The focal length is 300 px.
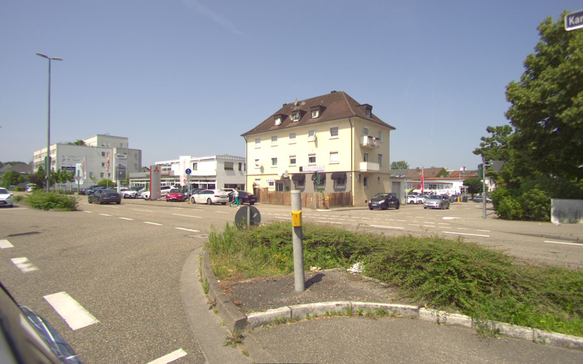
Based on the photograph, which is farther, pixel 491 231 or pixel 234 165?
pixel 234 165

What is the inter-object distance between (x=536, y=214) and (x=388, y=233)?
1095 centimetres

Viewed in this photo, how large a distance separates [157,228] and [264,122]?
35720mm

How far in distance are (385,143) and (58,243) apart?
3630 centimetres

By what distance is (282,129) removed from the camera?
39537 millimetres

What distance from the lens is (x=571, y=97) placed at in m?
12.3

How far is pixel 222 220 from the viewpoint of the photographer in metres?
15.9

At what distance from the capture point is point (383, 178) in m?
38.1

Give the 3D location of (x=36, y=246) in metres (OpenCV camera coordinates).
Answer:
(-6.34, 1.61, 7.67)

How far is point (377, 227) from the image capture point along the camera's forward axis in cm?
1328

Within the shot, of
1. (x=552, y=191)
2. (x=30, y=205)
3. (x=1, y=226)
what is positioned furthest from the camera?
(x=30, y=205)

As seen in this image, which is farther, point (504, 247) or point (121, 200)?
point (121, 200)

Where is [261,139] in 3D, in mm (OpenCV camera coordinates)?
(-3566, -5795, 43230)

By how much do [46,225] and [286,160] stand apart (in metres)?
29.9

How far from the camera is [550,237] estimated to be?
10577 millimetres

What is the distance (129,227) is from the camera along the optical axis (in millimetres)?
11338

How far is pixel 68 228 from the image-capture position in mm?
10704

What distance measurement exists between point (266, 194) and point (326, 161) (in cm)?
792

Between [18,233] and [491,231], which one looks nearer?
[18,233]

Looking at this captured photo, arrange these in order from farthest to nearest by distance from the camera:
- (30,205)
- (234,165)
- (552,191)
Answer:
(234,165) → (30,205) → (552,191)

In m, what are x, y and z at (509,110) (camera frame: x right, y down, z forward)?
(11.42, -3.51, 15.56)

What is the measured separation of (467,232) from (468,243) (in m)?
3.04

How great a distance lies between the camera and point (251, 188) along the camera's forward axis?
4460 centimetres
